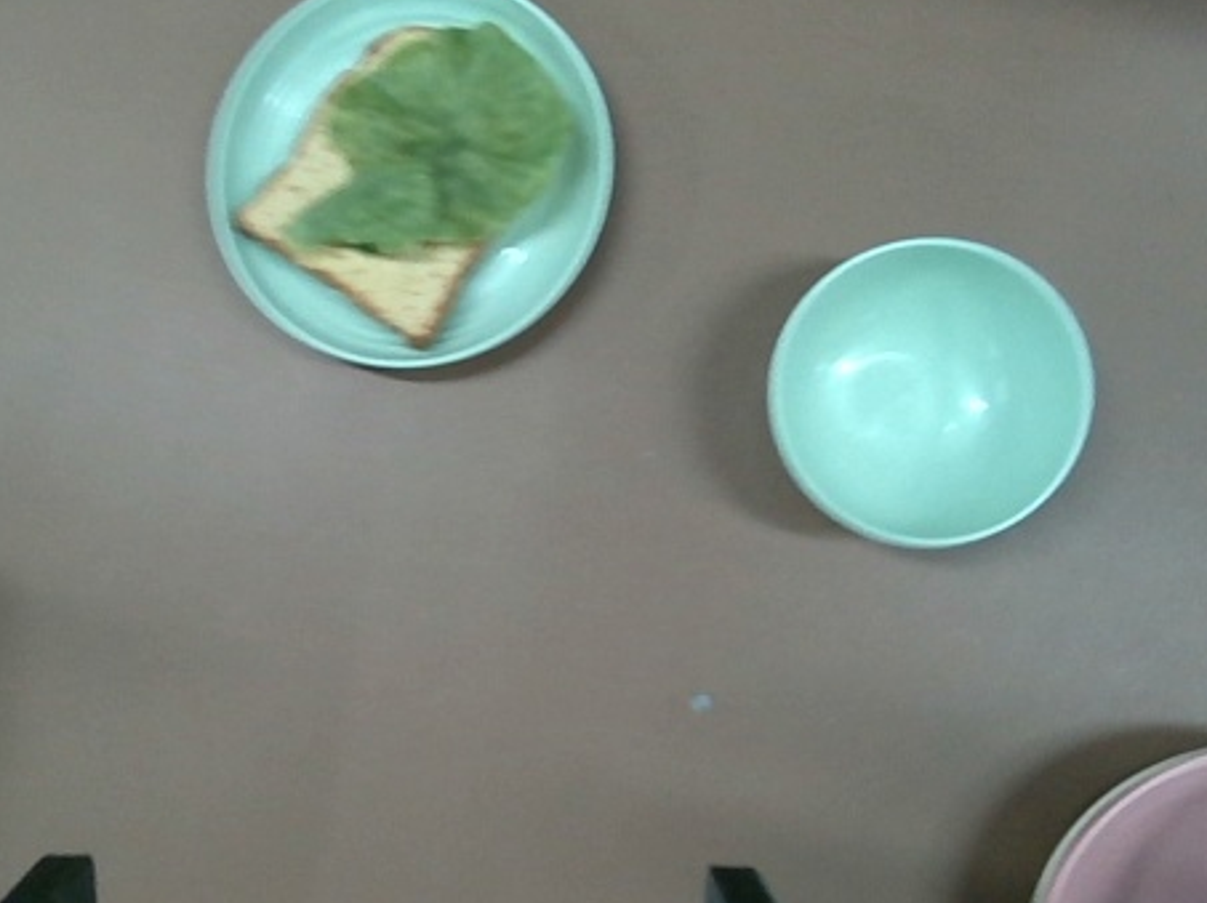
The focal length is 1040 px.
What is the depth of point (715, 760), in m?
0.507
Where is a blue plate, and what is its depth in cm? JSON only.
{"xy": [307, 51], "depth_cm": 52.4}
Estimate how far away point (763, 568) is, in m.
0.505
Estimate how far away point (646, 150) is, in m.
0.514
